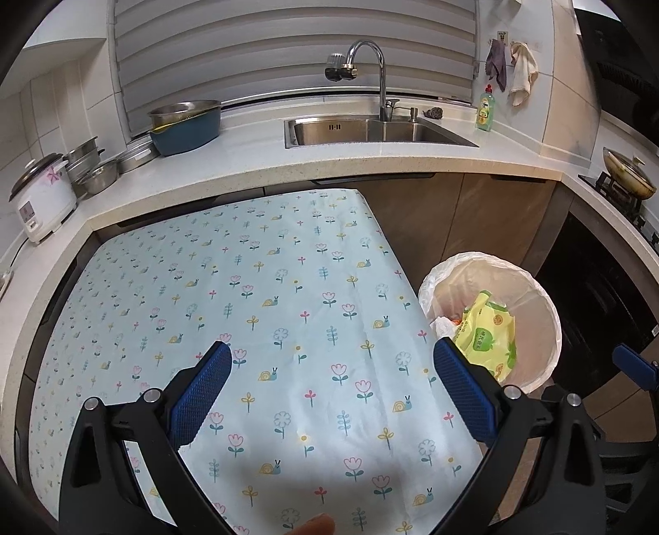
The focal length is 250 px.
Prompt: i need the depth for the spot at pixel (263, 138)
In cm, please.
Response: 67.1 cm

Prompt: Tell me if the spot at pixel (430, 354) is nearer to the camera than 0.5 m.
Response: yes

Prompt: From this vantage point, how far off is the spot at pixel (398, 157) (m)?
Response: 0.507 m

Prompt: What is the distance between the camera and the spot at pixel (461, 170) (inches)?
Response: 21.6 in

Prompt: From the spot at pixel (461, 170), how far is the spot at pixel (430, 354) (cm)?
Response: 50.7 cm

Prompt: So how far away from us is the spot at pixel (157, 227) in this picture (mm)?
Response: 478 mm

